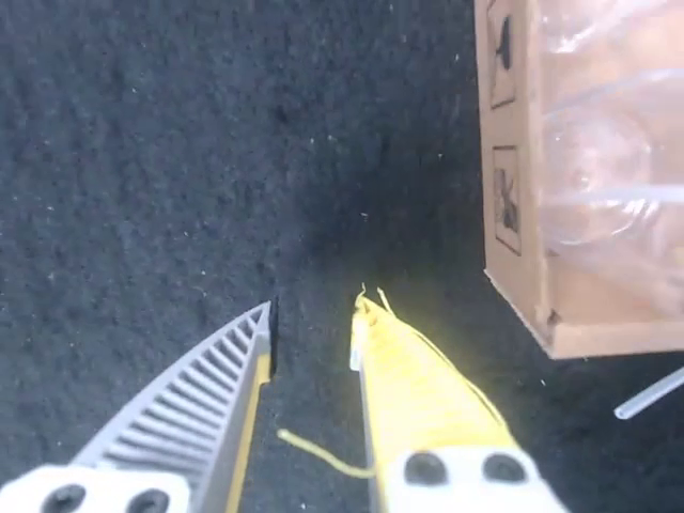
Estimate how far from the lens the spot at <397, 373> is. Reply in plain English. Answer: The estimated depth of the spot at <397, 373> from the camera is 10.5 centimetres.
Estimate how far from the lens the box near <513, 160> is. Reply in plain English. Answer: The estimated depth of the box near <513, 160> from the camera is 10.8 centimetres.
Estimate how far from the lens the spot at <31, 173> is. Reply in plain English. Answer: The estimated depth of the spot at <31, 173> from the camera is 15.5 centimetres.
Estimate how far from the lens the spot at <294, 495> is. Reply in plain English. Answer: The estimated depth of the spot at <294, 495> from the camera is 16.1 centimetres.
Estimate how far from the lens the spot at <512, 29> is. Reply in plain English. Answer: The estimated depth of the spot at <512, 29> from the camera is 10.1 centimetres.
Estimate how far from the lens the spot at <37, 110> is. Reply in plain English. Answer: The estimated depth of the spot at <37, 110> from the camera is 15.2 centimetres.
